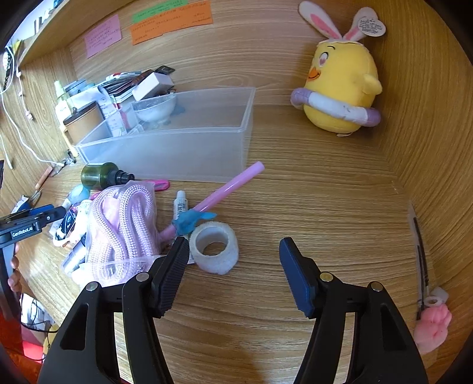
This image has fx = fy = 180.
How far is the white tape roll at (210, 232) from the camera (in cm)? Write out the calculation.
True span ~ 4.1 cm
Edge pixels: (213, 221), (213, 273)
Span in pixels = 273 - 221 = 52 px
Depth = focal length * true span / span in pixels = 180 * 4.1 / 52 = 14.2 cm
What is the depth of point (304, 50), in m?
0.267
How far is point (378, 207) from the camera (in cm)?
16.5
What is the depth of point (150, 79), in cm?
29.9
